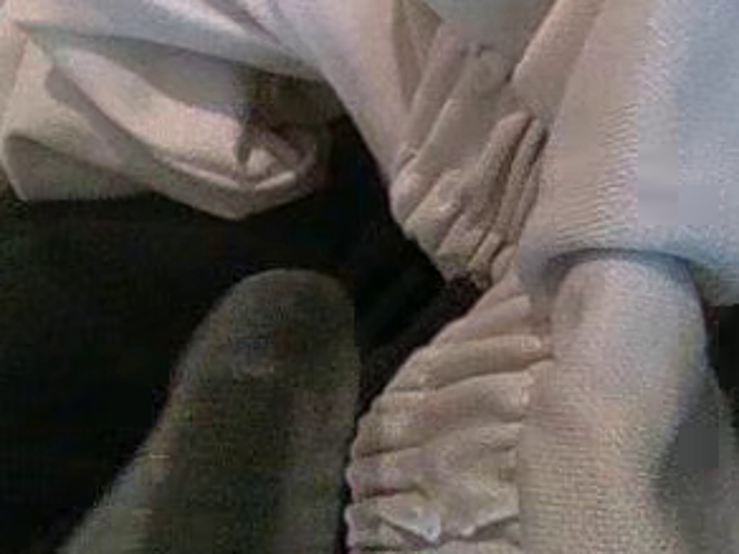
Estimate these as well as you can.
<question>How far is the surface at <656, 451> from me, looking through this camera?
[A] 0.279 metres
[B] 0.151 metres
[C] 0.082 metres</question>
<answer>C</answer>
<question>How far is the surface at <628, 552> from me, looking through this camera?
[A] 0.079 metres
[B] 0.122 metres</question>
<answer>A</answer>
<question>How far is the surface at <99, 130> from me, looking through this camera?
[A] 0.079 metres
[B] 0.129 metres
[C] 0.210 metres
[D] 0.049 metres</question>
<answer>C</answer>
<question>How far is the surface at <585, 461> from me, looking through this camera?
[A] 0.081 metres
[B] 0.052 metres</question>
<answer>A</answer>
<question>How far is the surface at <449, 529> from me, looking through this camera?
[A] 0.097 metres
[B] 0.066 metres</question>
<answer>A</answer>
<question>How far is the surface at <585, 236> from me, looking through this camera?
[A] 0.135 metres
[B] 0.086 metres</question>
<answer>B</answer>
